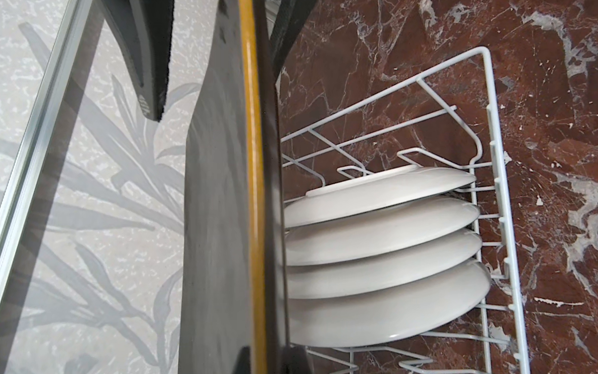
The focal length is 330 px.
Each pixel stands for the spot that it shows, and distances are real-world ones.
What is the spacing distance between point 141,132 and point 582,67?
0.575 m

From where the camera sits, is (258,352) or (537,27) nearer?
(258,352)

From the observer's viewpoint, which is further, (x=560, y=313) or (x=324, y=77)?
(x=324, y=77)

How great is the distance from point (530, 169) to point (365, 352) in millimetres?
260

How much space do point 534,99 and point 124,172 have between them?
0.546 m

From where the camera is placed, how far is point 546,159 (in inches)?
12.72

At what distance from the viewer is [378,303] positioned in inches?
9.14

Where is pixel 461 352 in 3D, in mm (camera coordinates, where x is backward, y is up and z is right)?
(-343, -149, 155)

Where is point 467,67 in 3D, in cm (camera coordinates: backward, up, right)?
(-40.0, 13.0, 19.4)

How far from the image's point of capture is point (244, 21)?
7.6 centimetres

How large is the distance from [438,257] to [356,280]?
6.0 centimetres

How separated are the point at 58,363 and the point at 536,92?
24.84 inches

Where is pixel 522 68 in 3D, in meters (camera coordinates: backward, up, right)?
(-0.355, 0.114, 0.226)

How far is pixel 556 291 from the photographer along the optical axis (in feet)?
0.981

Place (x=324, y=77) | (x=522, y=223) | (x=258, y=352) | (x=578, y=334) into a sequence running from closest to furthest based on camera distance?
(x=258, y=352) → (x=578, y=334) → (x=522, y=223) → (x=324, y=77)

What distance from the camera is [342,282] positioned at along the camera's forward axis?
245mm

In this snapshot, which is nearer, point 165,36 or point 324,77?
point 165,36

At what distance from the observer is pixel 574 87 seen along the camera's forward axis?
318 mm

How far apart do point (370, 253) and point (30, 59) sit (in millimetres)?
545

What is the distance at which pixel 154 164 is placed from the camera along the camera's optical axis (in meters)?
0.557

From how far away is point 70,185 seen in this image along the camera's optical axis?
470 millimetres

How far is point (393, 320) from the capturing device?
8.91 inches

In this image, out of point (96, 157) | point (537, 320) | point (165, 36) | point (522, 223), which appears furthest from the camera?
point (96, 157)
